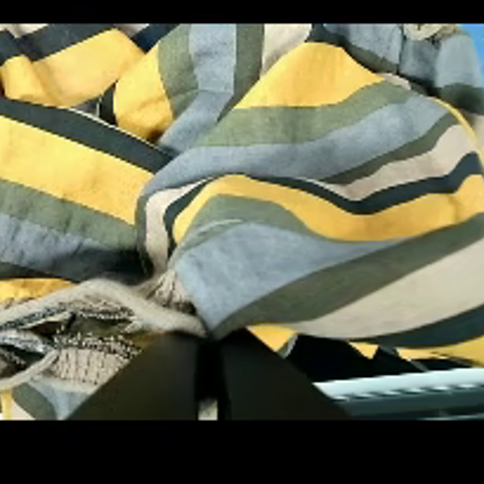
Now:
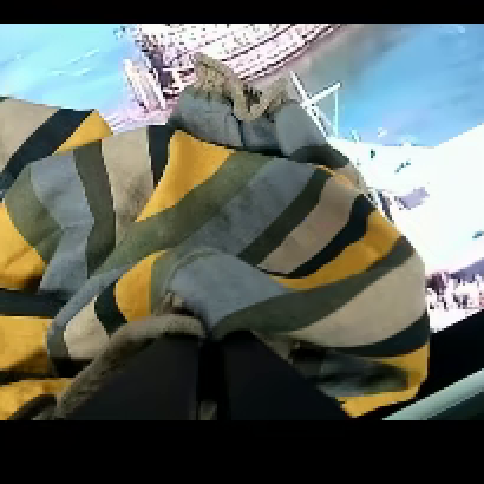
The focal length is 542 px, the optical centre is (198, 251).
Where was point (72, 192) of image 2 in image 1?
[222, 58]
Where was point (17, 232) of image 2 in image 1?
[159, 79]
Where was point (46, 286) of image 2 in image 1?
[165, 141]
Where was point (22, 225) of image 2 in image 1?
[166, 74]
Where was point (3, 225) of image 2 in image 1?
[148, 68]
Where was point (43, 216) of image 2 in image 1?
[188, 72]
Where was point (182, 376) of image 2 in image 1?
on the gripper
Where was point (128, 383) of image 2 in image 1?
on the gripper
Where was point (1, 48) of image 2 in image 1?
out of view
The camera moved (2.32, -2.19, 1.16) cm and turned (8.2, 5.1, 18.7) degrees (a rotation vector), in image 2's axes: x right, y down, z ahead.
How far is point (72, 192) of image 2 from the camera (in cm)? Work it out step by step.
In image 1: (222, 58)
Lens distortion: small
Without the rotation = (222, 58) rotated by (-8.2, -5.1, -18.7) degrees = (126, 150)
Disparity in x = 126 - 72 = 54 px
Pixels from centre = 126 - 198 = -72 px
Depth = (focal length * move right - pixels from centre * move ahead) / disparity = (542 * 2.32 - (-72) * 1.16) / 54 = (1257.44 - (-83.52)) / 54 = 1340.96 / 54 = 24.8 cm
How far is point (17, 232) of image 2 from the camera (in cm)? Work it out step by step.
In image 1: (159, 79)
Lens distortion: small
Without the rotation = (159, 79) rotated by (-8.2, -5.1, -18.7) degrees = (73, 187)
Disparity in x = 73 - 17 = 56 px
Pixels from centre = 73 - 198 = -125 px
Depth = (focal length * move right - pixels from centre * move ahead) / disparity = (542 * 2.32 - (-125) * 1.16) / 56 = (1257.44 - (-145)) / 56 = 1402.44 / 56 = 25.0 cm
